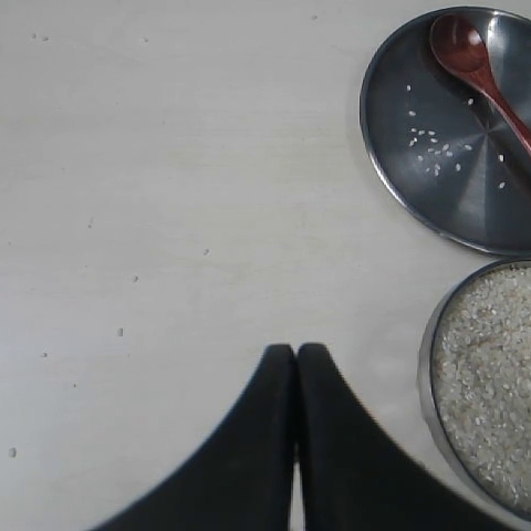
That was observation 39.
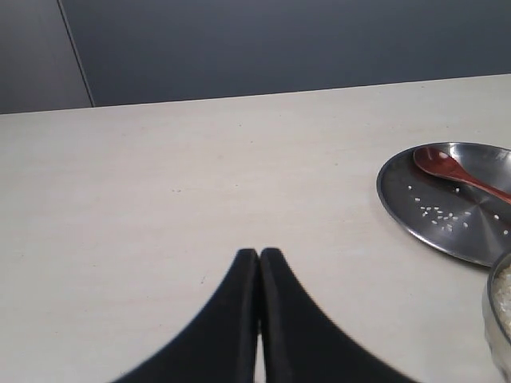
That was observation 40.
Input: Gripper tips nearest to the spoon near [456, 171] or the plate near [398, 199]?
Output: The plate
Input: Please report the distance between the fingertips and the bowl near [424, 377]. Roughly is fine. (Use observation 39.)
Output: 0.19 meters
